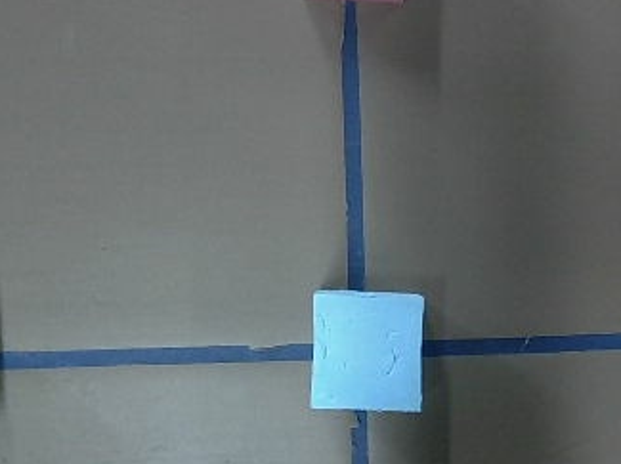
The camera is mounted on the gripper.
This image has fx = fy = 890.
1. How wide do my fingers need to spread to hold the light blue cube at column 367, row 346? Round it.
About 0.06 metres, judging by the image.
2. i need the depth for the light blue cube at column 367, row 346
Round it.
Close to 0.46 metres.
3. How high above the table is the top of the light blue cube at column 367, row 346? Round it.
Its top is 0.06 metres up.
